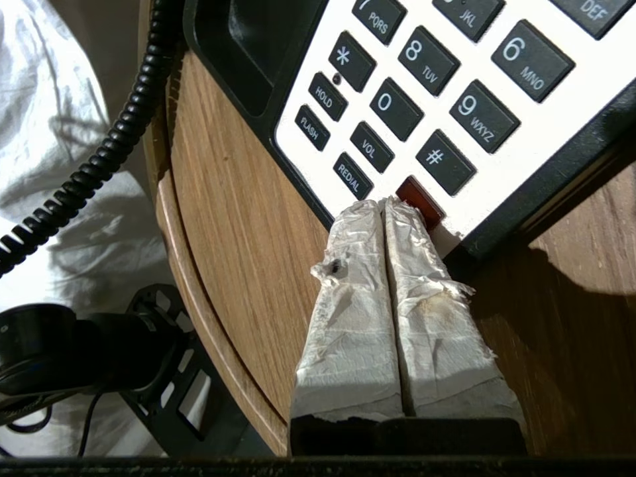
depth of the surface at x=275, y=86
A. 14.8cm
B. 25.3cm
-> A
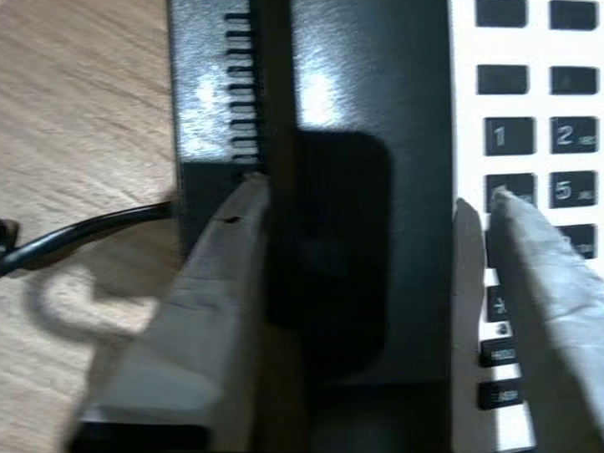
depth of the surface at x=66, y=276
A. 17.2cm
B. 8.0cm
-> A
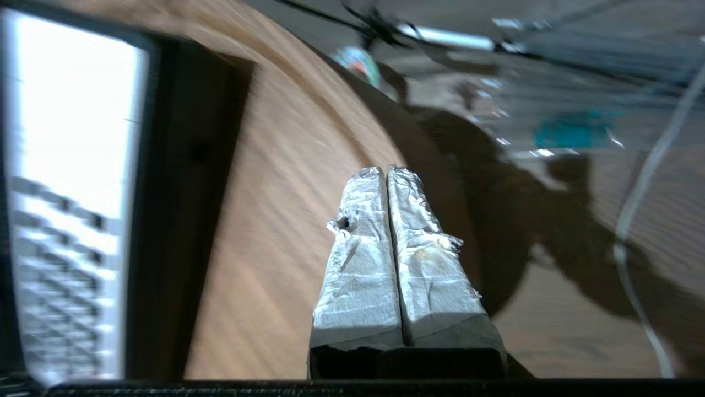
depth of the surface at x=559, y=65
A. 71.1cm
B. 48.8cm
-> B
